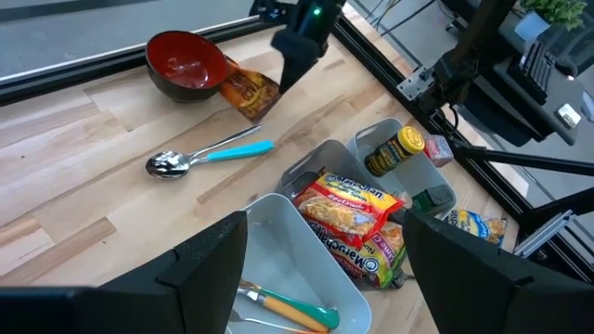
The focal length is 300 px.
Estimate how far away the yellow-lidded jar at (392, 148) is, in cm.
51.9
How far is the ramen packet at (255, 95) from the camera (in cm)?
47.9
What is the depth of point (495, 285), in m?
0.063
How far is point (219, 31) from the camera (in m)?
0.568
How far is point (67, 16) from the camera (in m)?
1.470
